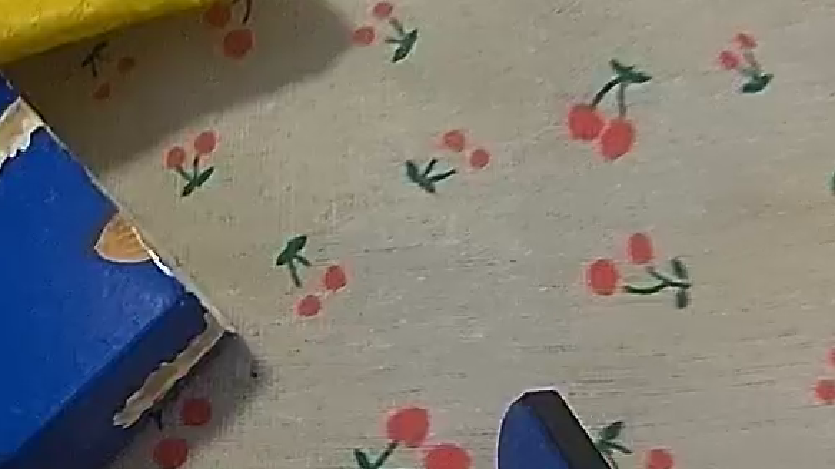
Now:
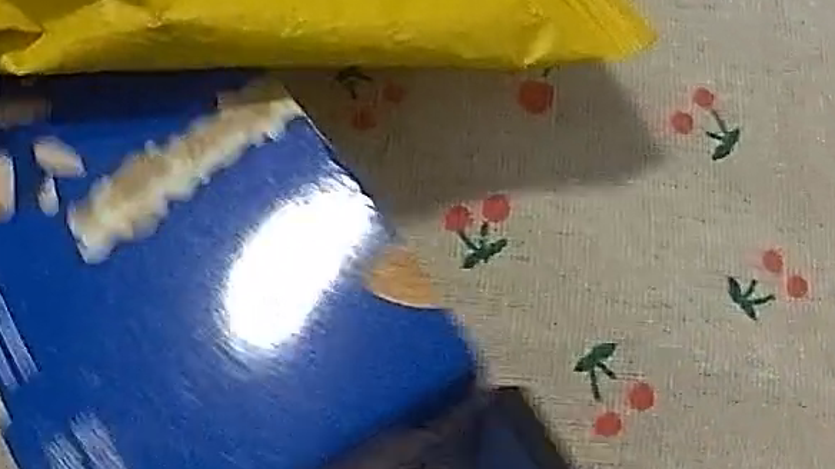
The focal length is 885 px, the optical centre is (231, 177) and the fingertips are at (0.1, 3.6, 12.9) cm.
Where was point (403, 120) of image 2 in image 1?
[133, 84]
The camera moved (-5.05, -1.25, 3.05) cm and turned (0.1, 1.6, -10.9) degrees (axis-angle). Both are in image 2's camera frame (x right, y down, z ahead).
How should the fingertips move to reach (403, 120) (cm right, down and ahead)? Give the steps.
Match in image 1: (133, 84)
Lens distortion: small
With the camera's turn undone = (133, 84) rotated by (-0.1, -1.6, 10.9) degrees = (127, 66)
Parallax in x = 127 − 403 = -276 px
Pixels from centre = 127 − 231 = -104 px
Depth = (focal length × move right − pixels from centre × move ahead) ÷ parallax = (885 × (-5.05) − (-104) × 3.05) ÷ (-276) = (-4469.25 − (-317.2)) ÷ (-276) = -4152.05 ÷ (-276) = 15.0 cm
Right of the camera = (x − centre x) × depth ÷ focal length = (403 − 231) × 15.0 ÷ 885 = 2.9 cm
Down from the camera = (y − centre y) × depth ÷ focal length = (120 − 177) × 15.0 ÷ 885 = -1.0 cm
Offset = (right, down, depth) − fingertips = (2.9, -1.0, 15.0) − (0.1, 3.6, 12.9) = (2.8, -4.6, 2.1) cm
Would the fingertips close on that exact spot? no
